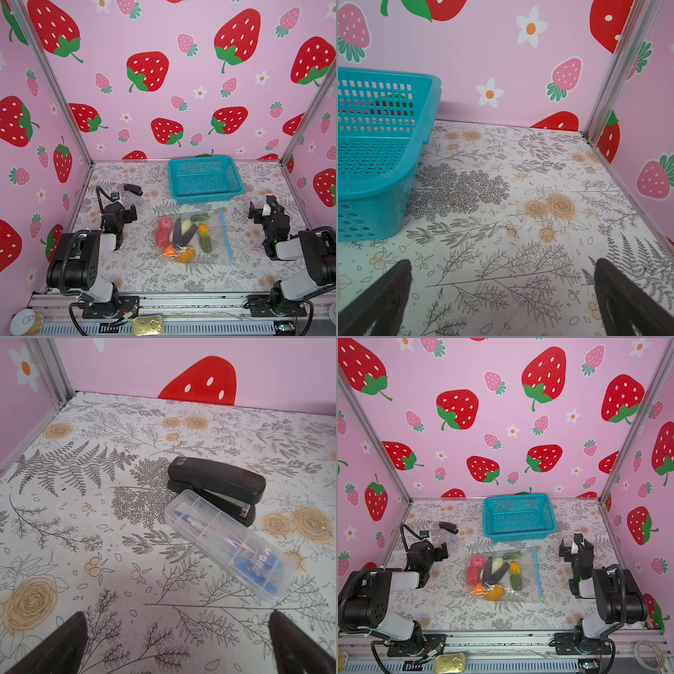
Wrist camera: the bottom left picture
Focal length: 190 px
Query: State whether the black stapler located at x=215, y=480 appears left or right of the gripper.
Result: right
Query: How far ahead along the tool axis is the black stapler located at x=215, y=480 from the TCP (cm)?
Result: 11.8cm
